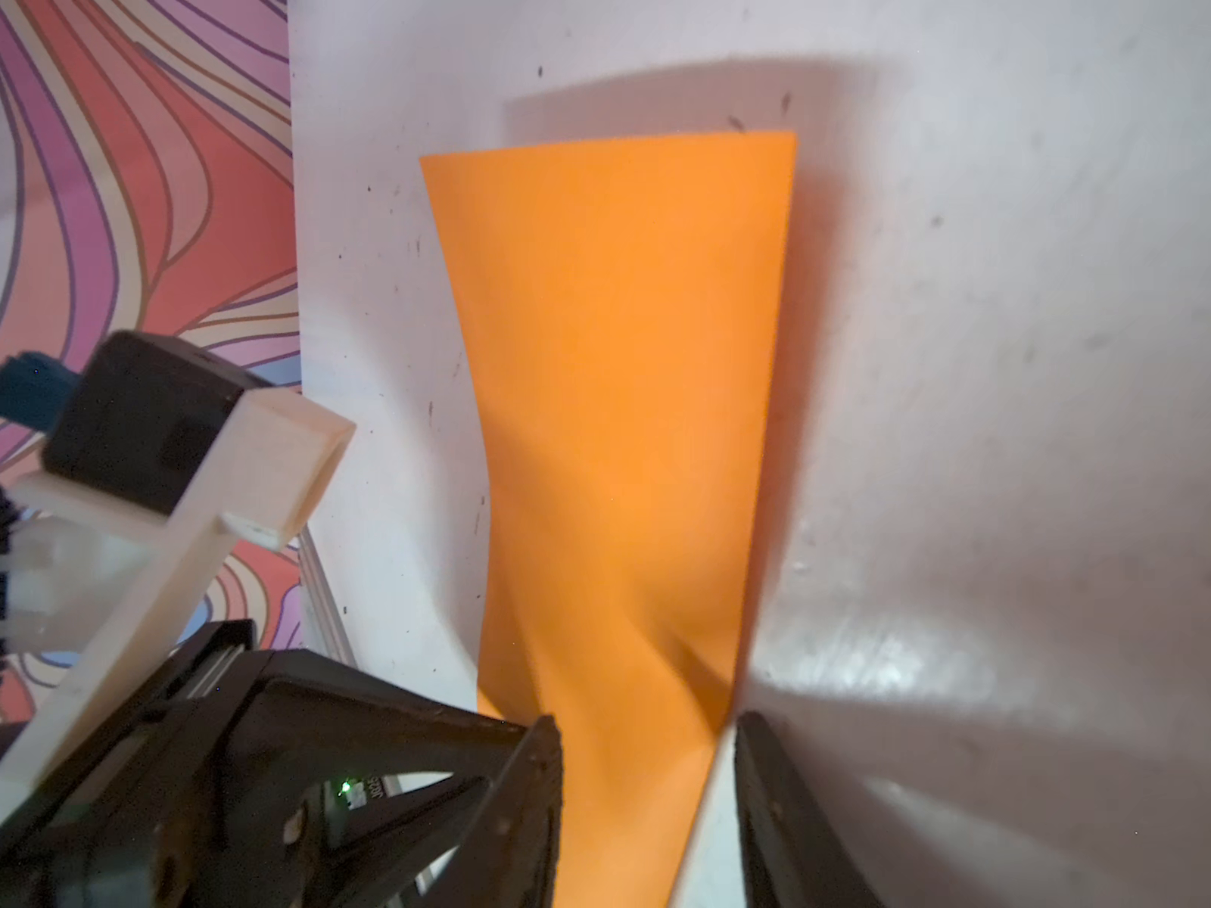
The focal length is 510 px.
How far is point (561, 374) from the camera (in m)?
0.117
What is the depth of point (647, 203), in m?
0.088
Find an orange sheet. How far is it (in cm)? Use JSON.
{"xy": [614, 247], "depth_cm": 9.6}
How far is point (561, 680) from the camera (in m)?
0.149
